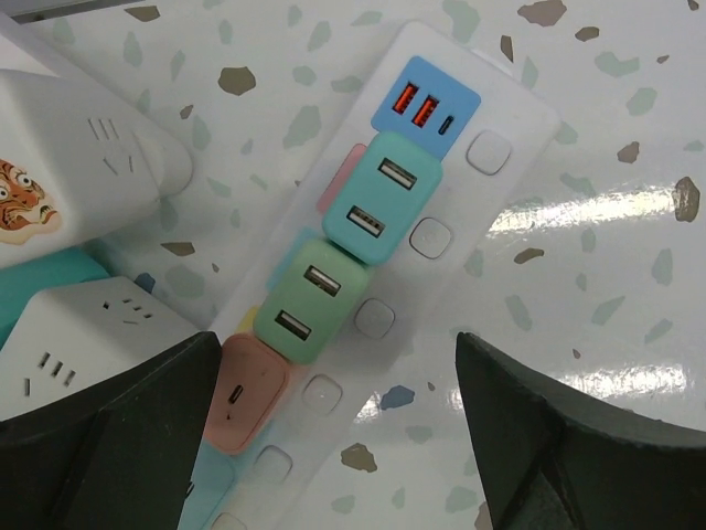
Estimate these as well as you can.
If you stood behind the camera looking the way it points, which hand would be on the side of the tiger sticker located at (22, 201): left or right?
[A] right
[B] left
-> B
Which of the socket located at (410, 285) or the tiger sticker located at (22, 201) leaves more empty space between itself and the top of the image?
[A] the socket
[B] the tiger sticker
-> A
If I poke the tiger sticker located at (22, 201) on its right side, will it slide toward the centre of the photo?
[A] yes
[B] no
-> B
